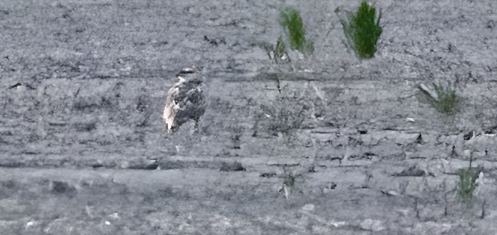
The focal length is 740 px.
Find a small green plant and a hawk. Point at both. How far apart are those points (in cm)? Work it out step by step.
Small green plant: at (292, 36), depth ≈ 451.0 cm
Hawk: at (185, 99), depth ≈ 448.8 cm
Gap in the image plane ≈ 75.5 cm
Depth gap = 451.0 − 448.8 = 2.2 cm
Total distance = √(gap in the image plane² + depth gap²) = √(75.5² + 2.2²) = 75.5 cm
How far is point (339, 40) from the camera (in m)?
4.503
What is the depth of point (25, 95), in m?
4.545
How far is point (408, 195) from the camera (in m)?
4.446
